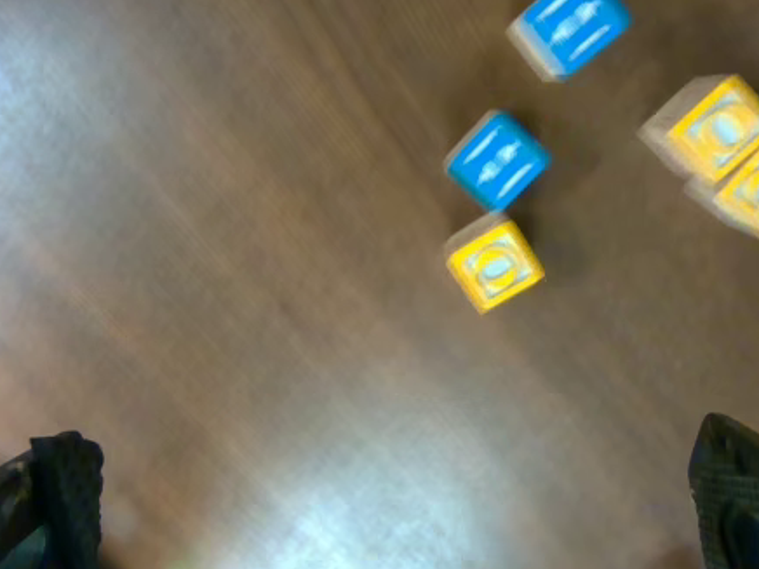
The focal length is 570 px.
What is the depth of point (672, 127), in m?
0.226
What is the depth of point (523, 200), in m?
0.269
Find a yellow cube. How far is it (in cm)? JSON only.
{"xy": [491, 260], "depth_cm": 24.7}
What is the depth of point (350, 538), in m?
0.330
